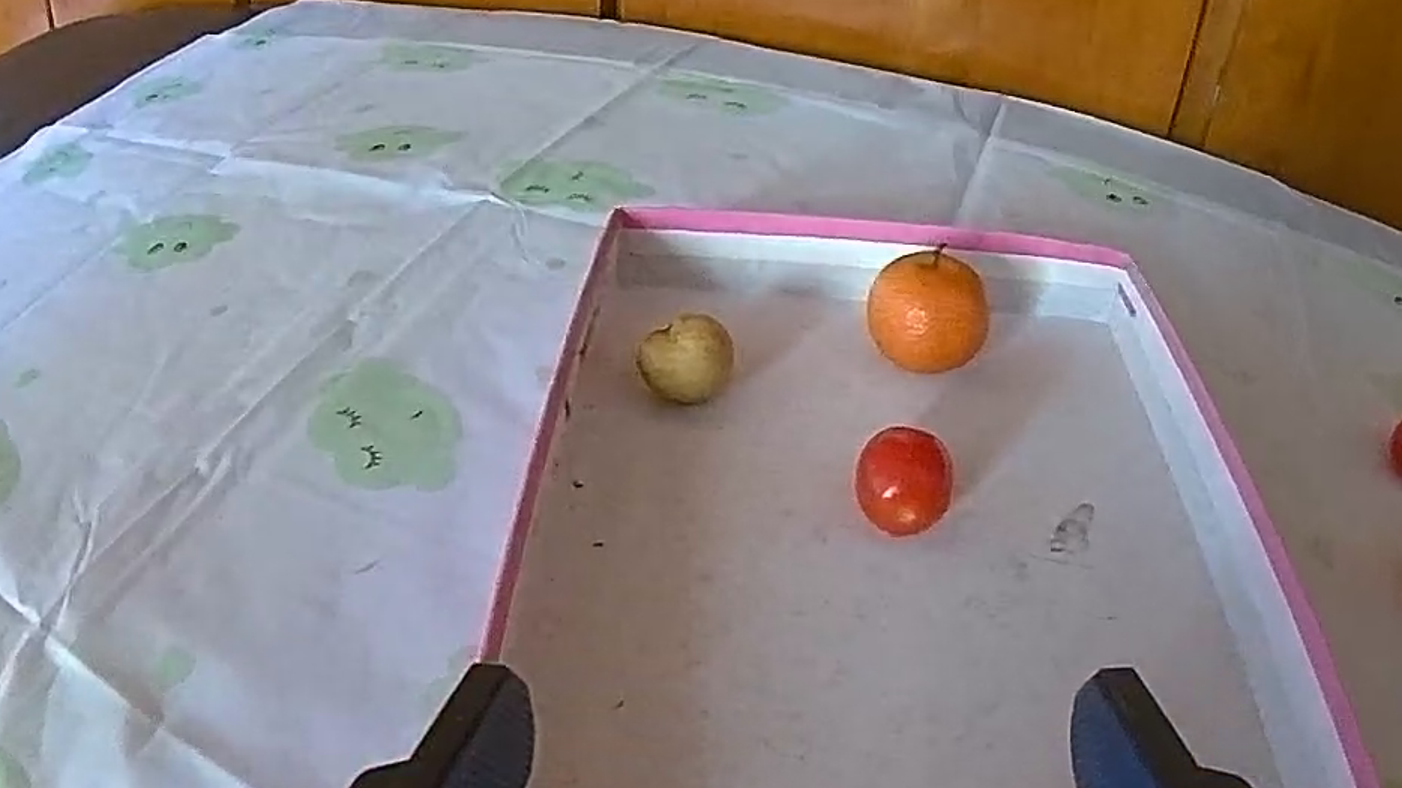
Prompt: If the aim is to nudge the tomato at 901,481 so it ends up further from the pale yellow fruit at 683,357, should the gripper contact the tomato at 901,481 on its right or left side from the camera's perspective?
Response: Left.

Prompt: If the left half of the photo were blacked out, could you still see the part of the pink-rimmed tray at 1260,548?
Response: Yes.

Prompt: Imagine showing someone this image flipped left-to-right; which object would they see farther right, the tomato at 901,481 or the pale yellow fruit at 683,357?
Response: The pale yellow fruit.

